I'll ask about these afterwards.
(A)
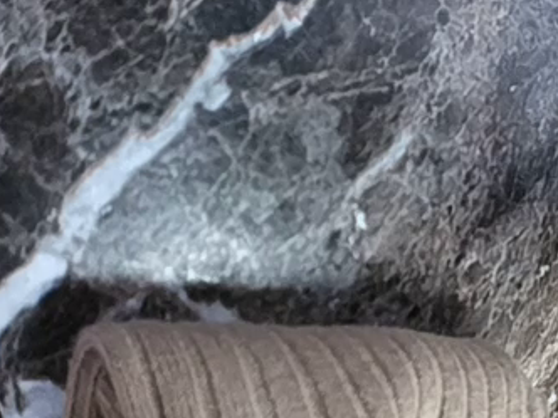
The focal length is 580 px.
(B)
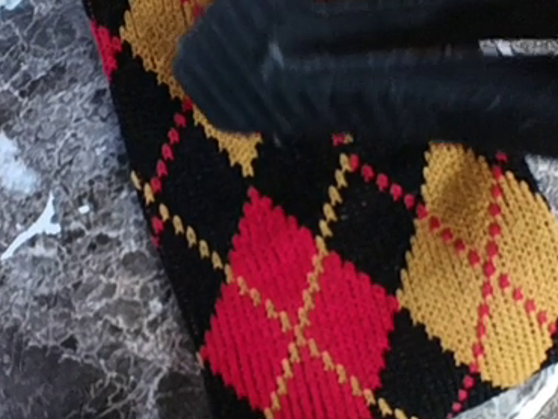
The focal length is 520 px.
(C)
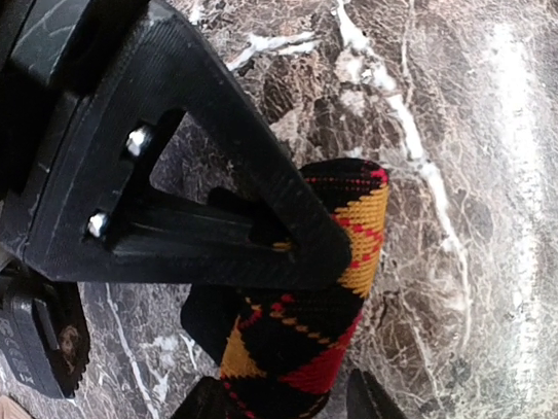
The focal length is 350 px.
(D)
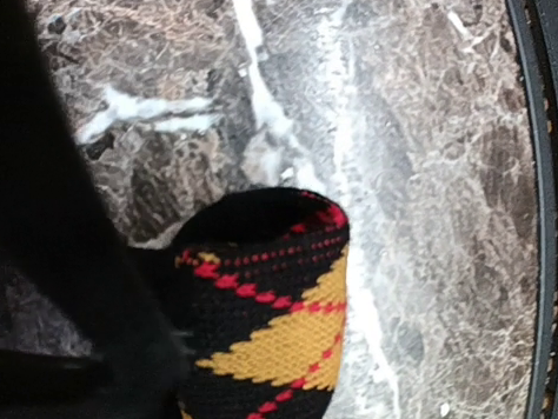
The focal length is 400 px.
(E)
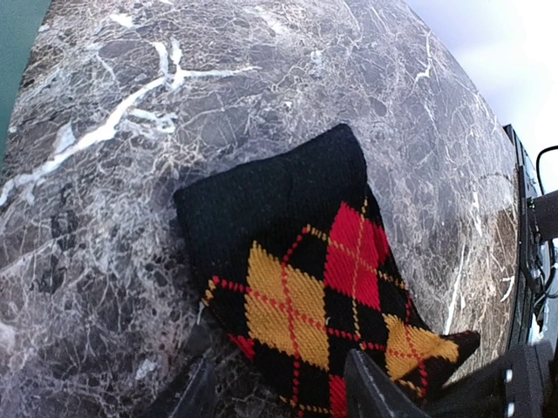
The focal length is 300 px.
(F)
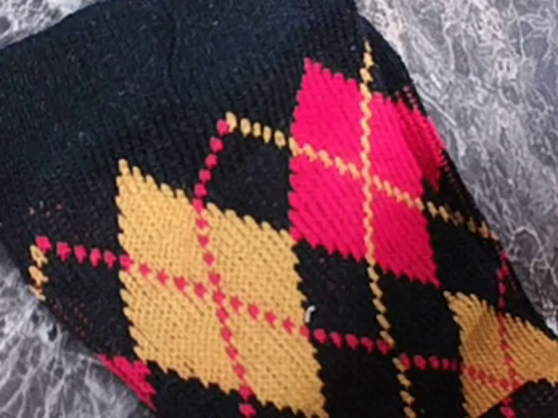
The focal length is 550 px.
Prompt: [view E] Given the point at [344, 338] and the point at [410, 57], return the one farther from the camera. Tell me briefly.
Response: The point at [410, 57] sits farther back.

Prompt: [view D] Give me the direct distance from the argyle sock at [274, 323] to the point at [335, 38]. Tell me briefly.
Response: 8.5cm or so.

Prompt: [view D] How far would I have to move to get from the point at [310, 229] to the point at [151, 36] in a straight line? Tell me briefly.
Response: Around 7.1cm, point to point.

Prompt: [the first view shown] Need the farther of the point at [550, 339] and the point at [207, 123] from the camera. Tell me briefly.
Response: The more distant is the point at [550, 339].

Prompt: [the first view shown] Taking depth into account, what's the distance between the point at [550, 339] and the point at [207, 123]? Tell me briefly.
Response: It comes to 12.5cm.

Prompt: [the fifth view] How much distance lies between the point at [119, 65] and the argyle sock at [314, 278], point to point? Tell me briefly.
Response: About 13.0cm apart.

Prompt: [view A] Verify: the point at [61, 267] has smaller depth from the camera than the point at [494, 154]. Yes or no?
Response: Yes

